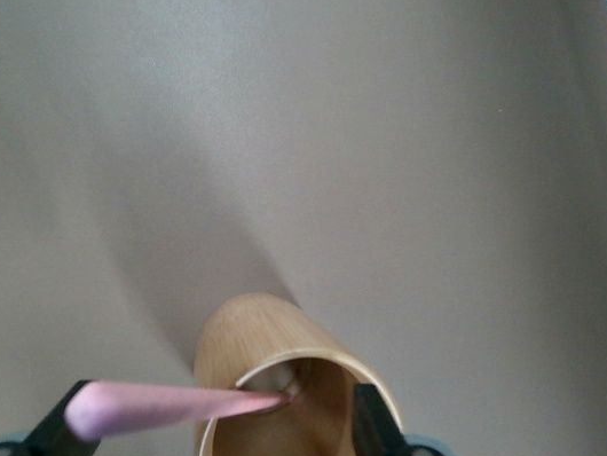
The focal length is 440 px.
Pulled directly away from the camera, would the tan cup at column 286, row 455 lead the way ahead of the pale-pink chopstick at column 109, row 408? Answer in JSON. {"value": "yes"}
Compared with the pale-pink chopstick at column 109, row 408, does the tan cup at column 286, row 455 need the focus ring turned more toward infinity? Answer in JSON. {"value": "yes"}
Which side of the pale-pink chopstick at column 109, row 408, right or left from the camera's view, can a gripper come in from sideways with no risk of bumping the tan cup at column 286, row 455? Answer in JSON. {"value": "left"}
